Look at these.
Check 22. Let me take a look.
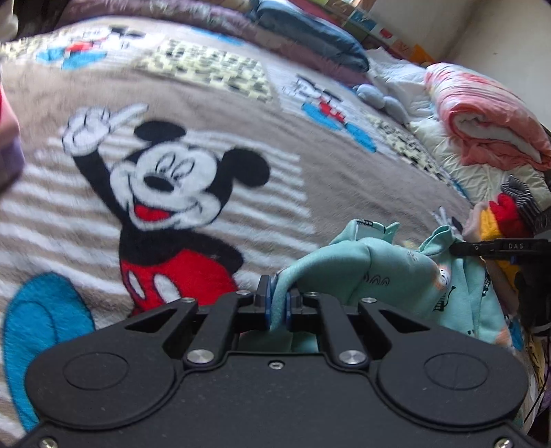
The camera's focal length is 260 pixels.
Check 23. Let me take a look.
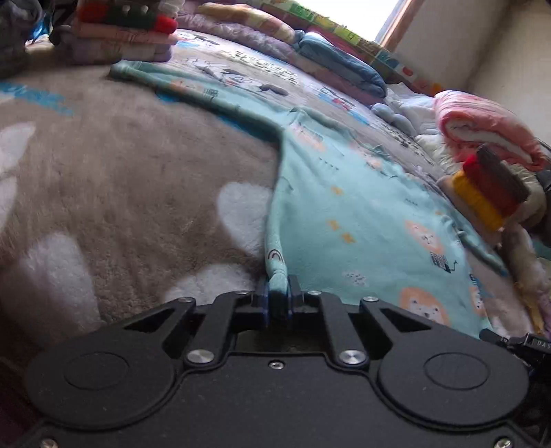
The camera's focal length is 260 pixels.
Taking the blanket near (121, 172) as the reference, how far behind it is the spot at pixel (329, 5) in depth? ~45.7 inches
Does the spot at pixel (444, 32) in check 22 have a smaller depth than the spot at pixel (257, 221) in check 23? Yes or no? No
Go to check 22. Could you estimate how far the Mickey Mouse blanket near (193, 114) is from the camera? ~11.9 inches
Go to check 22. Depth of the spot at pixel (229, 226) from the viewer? ~8.3 inches
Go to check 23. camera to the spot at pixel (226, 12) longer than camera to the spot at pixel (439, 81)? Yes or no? No
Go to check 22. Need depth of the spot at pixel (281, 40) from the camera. ~32.2 inches
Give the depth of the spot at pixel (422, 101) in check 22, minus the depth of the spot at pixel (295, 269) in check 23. 30.9 inches
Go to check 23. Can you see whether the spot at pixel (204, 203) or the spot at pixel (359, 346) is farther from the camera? The spot at pixel (204, 203)
